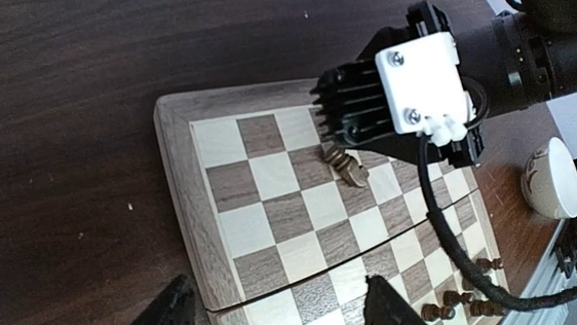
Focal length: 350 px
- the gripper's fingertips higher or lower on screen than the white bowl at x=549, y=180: Lower.
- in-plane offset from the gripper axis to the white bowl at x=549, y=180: 13.4 in right and 5.1 in down.
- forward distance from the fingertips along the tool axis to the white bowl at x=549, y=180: 8.5 in.
